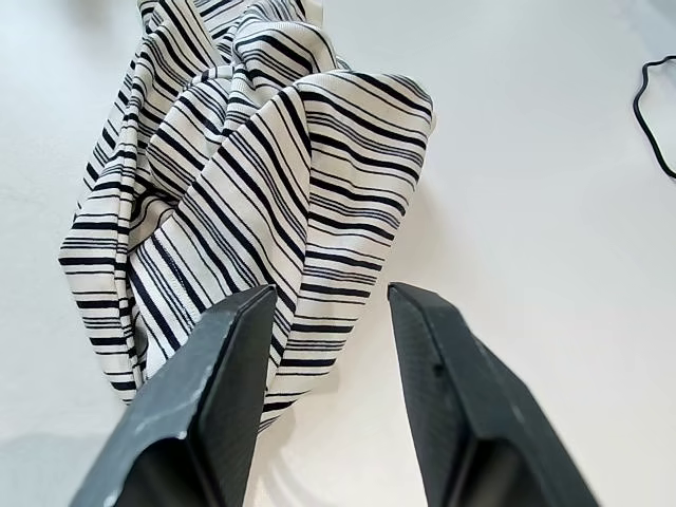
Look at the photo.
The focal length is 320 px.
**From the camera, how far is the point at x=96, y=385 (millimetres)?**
150 mm.

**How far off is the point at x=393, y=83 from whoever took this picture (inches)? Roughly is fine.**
Looks like 6 in.

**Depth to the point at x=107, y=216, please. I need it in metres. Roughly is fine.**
I'd estimate 0.14 m.

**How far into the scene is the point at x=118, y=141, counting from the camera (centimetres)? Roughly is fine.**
The depth is 16 cm.

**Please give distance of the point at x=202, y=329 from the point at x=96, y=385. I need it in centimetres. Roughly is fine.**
I'd say 12 cm.

